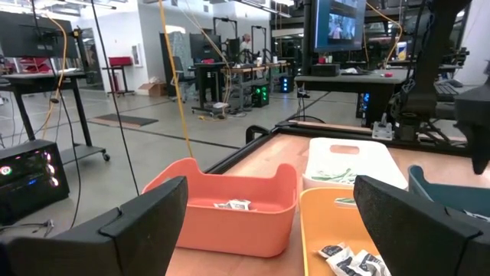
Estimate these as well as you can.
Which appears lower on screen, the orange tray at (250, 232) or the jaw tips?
the orange tray at (250, 232)

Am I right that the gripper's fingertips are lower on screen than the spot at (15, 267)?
no

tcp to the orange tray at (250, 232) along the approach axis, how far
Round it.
~0.14 m

